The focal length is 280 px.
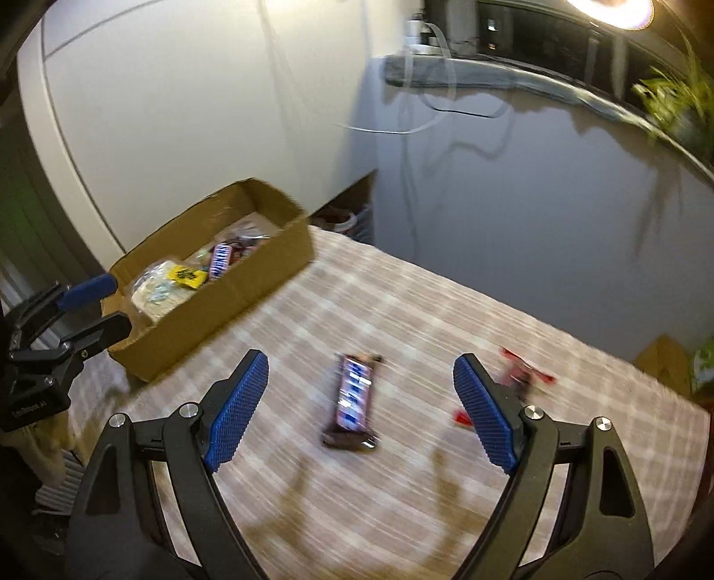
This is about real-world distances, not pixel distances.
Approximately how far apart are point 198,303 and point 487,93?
595 millimetres

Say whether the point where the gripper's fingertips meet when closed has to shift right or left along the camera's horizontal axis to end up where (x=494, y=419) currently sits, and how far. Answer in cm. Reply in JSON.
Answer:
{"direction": "right", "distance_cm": 4.1}

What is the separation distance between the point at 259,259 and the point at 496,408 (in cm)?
23.3

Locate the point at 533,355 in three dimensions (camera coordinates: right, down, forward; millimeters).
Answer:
(159, 67, 207)

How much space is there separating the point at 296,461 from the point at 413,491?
9.0 centimetres

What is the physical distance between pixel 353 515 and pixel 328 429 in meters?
0.07

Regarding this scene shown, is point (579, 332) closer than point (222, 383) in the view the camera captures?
No

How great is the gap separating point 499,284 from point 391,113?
0.54 m

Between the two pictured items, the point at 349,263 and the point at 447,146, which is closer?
the point at 349,263

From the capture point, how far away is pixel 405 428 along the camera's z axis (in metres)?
0.18

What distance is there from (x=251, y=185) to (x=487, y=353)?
1.180 ft

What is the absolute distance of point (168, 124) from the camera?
267mm

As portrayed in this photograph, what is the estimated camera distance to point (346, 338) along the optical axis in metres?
0.24

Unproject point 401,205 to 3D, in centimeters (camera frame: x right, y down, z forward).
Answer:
(12.5, -21.8, 76.2)

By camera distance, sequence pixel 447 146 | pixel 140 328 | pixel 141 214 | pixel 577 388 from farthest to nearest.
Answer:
pixel 447 146 > pixel 141 214 > pixel 140 328 > pixel 577 388

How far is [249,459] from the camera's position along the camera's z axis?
0.568ft

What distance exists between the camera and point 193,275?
259mm

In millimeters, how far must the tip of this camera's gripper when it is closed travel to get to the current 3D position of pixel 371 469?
108

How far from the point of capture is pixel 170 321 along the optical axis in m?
0.20

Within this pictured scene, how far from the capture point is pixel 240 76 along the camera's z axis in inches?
12.29

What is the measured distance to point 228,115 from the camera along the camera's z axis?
1.112 ft

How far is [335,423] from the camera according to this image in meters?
0.18

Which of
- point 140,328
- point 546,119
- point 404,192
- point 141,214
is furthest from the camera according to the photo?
point 404,192

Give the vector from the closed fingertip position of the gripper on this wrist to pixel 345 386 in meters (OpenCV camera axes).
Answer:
(-0.011, 0.041, 0.064)

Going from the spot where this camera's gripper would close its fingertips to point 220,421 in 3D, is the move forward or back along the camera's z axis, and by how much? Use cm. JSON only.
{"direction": "back", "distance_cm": 6.4}

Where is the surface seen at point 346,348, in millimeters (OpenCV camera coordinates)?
(-10, 58, 237)

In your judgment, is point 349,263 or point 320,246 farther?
point 320,246
